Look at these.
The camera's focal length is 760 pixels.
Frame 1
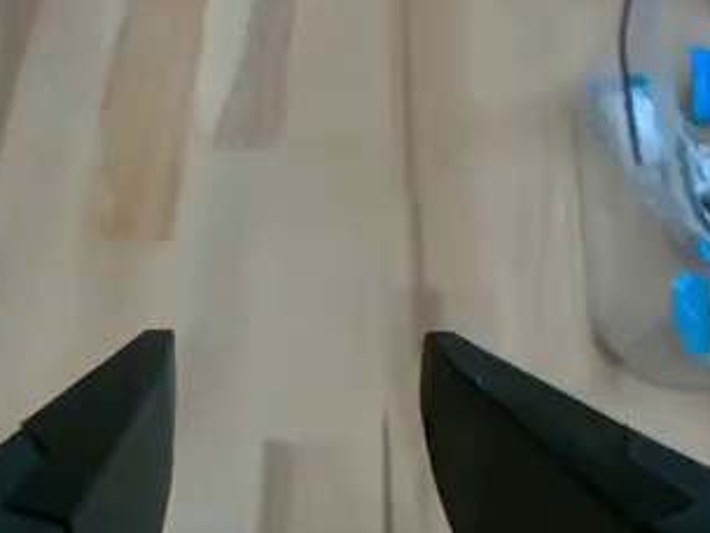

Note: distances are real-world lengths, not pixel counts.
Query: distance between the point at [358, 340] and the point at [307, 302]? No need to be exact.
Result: 1 inch
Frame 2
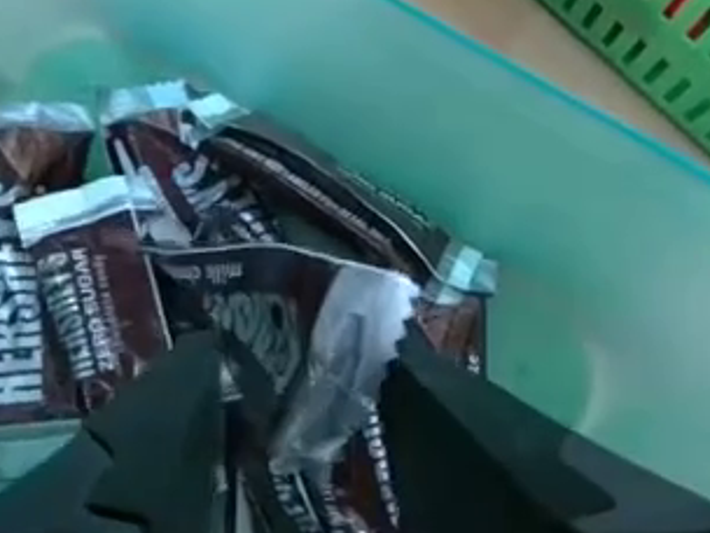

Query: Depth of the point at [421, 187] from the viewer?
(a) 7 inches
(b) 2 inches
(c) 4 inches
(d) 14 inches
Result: (a)
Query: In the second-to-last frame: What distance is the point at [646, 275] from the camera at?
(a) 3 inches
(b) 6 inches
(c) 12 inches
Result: (c)
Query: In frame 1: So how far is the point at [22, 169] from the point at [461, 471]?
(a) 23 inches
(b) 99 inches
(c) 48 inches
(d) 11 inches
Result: (d)
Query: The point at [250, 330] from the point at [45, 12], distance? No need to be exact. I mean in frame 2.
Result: 4 inches
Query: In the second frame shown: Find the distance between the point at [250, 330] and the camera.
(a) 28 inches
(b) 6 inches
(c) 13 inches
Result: (b)
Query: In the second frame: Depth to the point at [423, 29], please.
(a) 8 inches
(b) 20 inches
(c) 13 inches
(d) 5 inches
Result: (d)
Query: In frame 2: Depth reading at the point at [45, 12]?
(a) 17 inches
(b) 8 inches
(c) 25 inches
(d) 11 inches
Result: (b)
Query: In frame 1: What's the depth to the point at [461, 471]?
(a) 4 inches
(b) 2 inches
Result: (a)
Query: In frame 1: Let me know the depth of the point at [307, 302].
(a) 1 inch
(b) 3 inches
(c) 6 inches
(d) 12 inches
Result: (d)
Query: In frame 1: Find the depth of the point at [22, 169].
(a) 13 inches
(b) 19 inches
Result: (a)
